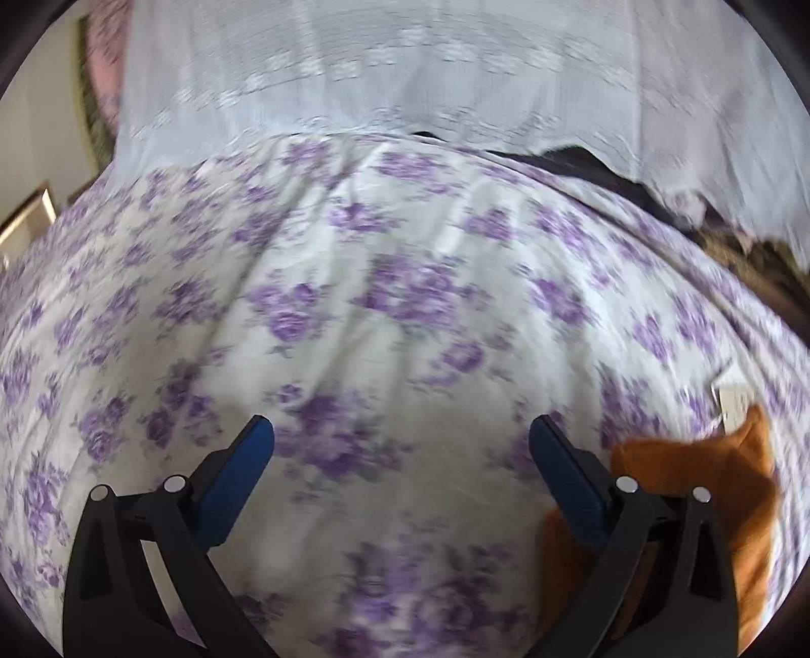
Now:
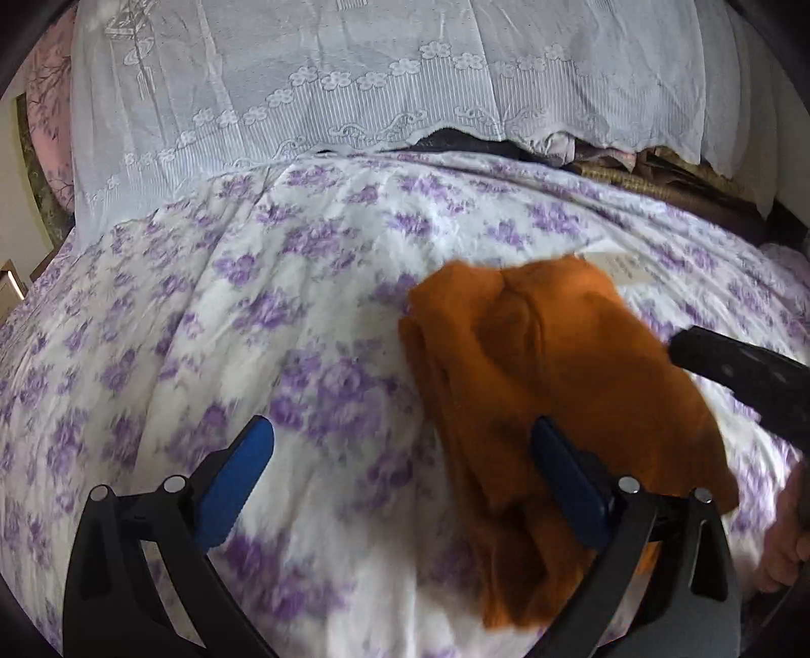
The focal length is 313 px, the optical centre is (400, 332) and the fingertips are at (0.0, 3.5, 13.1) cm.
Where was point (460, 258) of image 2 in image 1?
[612, 374]
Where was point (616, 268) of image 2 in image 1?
[739, 411]
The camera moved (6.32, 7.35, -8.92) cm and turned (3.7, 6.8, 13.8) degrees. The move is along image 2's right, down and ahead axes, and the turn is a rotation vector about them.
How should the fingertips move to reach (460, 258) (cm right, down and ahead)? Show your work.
Same point in image 1: (612, 374)
Lens distortion: too large to triangulate
Depth ≈ 25.5 cm
Right of the camera ≈ 5.1 cm
Down from the camera ≈ -6.2 cm
Offset = (right, down, depth) - fingertips = (5.1, -6.2, 25.5) - (0.0, 3.5, 13.1) = (5.1, -9.7, 12.4) cm
Would the fingertips close on that exact spot? no
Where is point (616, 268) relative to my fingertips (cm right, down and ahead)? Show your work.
Same point in image 1: (739, 411)
Lens distortion: too large to triangulate
Depth ≈ 25.4 cm
Right of the camera ≈ 21.7 cm
Down from the camera ≈ -6.4 cm
Offset = (right, down, depth) - fingertips = (21.7, -6.4, 25.4) - (0.0, 3.5, 13.1) = (21.7, -9.9, 12.3) cm
Would the fingertips close on that exact spot? no
